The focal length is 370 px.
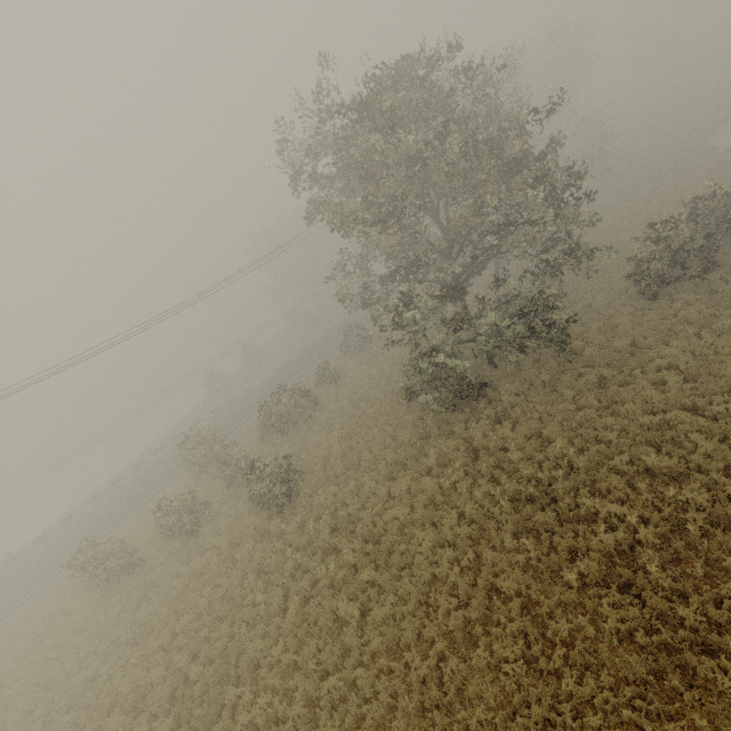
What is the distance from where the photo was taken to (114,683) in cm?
1377

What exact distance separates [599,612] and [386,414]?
1339 cm

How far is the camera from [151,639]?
14.8 metres

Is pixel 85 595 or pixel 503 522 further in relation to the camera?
pixel 85 595

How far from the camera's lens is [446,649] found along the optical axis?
9.77 m

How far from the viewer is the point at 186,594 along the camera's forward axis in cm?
1638

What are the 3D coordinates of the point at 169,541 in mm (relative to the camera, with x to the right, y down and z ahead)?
(-11137, 10033, 20781)

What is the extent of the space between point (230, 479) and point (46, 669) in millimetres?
10804

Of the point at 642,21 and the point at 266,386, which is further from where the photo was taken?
the point at 642,21

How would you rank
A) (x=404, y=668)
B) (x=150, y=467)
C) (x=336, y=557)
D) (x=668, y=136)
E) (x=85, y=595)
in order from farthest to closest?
1. (x=668, y=136)
2. (x=150, y=467)
3. (x=85, y=595)
4. (x=336, y=557)
5. (x=404, y=668)

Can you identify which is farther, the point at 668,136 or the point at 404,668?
the point at 668,136

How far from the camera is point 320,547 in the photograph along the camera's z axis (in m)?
14.6

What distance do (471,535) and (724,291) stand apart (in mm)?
15611

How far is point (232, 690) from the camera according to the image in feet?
37.9

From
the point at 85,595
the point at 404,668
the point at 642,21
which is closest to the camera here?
the point at 404,668

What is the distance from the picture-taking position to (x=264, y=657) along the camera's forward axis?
12.0 metres

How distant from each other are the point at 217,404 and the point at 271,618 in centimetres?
2998

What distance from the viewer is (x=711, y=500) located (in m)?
9.58

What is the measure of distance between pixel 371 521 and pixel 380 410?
781 cm

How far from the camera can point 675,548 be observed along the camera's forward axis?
920 centimetres
